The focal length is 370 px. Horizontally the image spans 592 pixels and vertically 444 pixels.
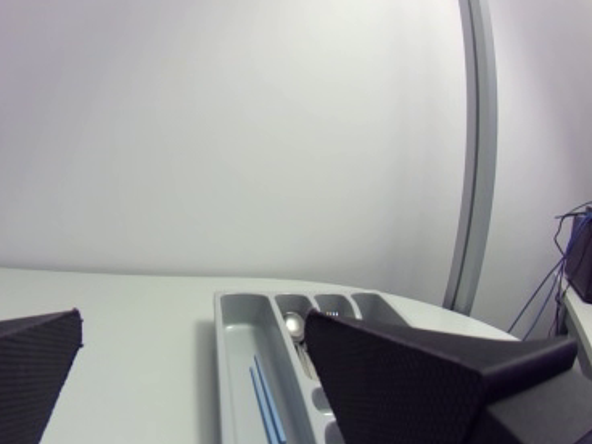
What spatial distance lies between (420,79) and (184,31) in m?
0.588

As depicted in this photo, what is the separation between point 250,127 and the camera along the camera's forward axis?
768mm

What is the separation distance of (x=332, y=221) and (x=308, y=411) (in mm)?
573

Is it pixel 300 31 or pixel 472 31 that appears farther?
pixel 300 31

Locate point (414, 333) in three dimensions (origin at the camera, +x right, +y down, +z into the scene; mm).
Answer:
(26, 23, 74)

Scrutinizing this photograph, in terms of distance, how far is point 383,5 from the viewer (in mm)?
799

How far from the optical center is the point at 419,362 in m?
0.062

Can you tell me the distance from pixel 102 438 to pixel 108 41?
743 mm

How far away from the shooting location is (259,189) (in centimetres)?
80.1

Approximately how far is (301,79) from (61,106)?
0.533 meters

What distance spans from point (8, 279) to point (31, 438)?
0.776 metres

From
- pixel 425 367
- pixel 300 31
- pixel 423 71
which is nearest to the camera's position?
pixel 425 367

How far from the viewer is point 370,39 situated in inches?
31.75

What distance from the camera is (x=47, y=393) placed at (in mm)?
63

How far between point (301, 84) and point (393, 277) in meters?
0.533

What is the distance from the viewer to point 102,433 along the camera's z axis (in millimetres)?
283

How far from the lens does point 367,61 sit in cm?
81.5

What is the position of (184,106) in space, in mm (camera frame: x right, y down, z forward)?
(-227, -245, 719)

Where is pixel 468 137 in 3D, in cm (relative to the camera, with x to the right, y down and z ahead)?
(36.6, -16.7, 68.4)

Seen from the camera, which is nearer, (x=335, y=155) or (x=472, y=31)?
(x=472, y=31)

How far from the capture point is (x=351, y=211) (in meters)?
0.874

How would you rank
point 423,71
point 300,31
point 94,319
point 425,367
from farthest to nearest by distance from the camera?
1. point 423,71
2. point 300,31
3. point 94,319
4. point 425,367

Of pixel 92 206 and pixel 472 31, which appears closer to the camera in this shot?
pixel 472 31
